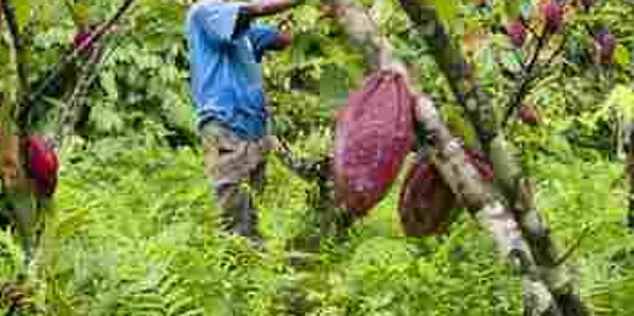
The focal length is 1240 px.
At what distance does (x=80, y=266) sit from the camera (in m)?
3.21

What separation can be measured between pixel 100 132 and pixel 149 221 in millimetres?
3000

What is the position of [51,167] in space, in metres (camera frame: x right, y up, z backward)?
(-0.54, -0.02, -2.58)

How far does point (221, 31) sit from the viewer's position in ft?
11.4

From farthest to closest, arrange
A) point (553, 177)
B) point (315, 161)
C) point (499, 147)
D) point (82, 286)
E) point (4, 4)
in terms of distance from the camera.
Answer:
point (553, 177), point (315, 161), point (82, 286), point (4, 4), point (499, 147)

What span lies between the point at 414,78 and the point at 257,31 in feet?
10.4

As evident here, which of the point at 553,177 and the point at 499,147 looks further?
the point at 553,177

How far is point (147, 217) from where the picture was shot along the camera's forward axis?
436 centimetres

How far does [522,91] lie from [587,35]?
2.35 meters

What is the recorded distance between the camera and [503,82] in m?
3.60

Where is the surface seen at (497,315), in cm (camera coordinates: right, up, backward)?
(50, -43, -338)

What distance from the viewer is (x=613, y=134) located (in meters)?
6.39

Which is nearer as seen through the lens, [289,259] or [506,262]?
[506,262]

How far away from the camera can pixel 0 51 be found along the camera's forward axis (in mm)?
2933

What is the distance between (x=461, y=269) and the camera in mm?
3577

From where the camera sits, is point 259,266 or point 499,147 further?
point 259,266

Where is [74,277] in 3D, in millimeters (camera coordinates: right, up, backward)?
(-601, -296, -3175)

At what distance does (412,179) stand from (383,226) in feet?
10.9

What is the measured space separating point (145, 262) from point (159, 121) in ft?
14.6

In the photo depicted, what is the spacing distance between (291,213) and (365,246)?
37 cm

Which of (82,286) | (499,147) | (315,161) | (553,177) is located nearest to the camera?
(499,147)

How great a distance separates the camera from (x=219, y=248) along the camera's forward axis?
341 cm

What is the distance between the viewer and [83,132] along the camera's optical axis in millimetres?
7266
